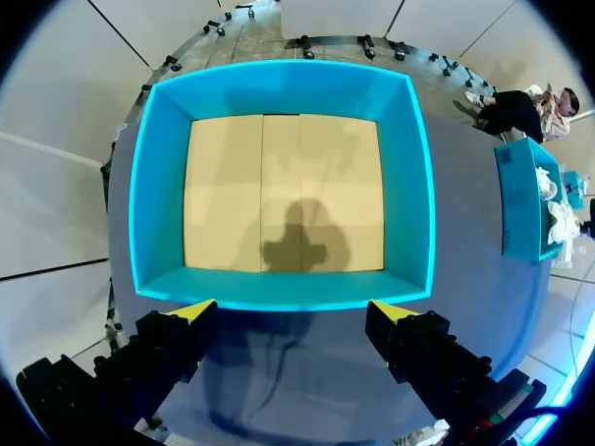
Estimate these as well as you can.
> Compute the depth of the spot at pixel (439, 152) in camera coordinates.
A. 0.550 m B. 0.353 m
B. 0.353 m
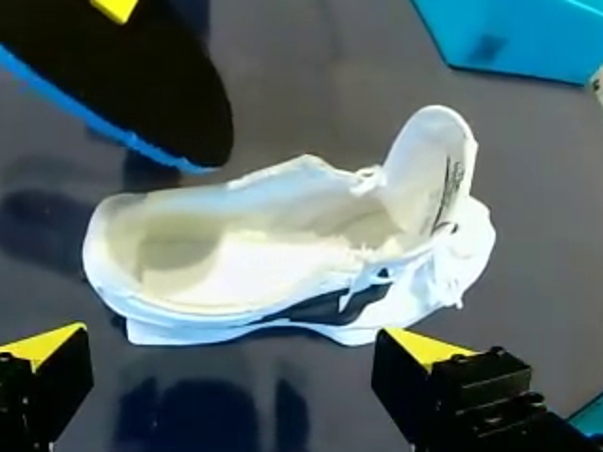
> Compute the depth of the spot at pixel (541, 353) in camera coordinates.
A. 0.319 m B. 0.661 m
A. 0.319 m
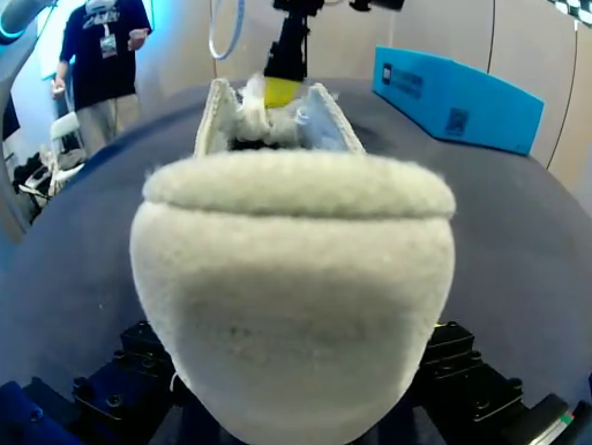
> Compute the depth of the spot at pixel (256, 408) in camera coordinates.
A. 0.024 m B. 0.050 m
B. 0.050 m
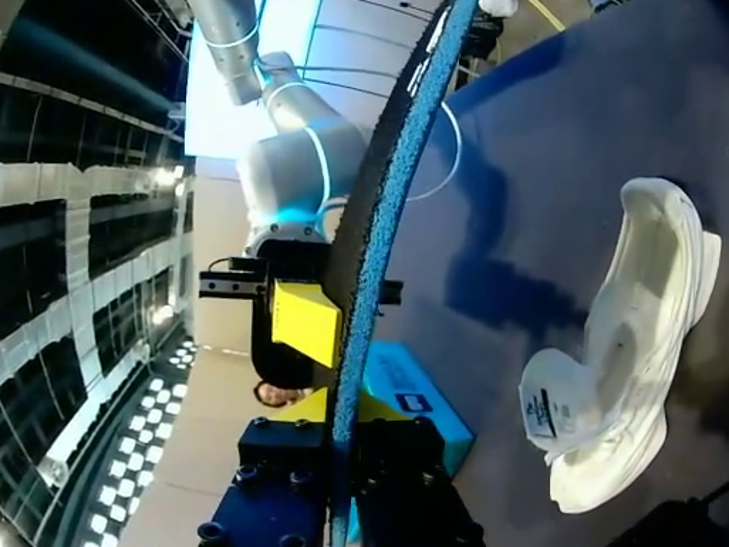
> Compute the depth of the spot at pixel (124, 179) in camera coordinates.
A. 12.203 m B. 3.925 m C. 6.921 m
B. 3.925 m
